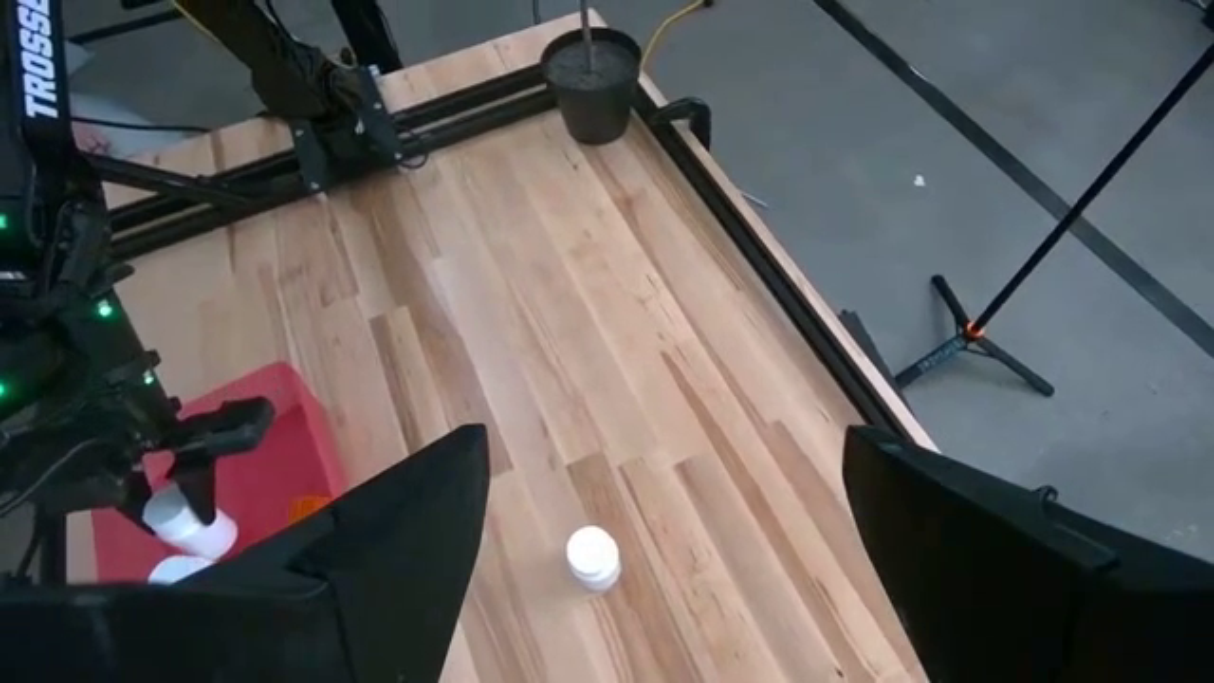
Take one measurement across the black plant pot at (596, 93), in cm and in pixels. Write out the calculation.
Real span ~ 10.2 cm
Opposite edges: (549, 85), (636, 85)
Apparent span = 636 - 549 = 87 px
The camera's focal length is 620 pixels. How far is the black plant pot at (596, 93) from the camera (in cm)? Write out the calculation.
Distance from the camera = focal length * real span / apparent span = 620 * 10.2 / 87 = 72.7 cm
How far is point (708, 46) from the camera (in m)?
2.248
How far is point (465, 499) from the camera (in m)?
0.092
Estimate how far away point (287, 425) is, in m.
0.615
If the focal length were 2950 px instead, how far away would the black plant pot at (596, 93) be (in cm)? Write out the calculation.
Distance from the camera = focal length * real span / apparent span = 2950 * 10.2 / 87 = 345.9 cm
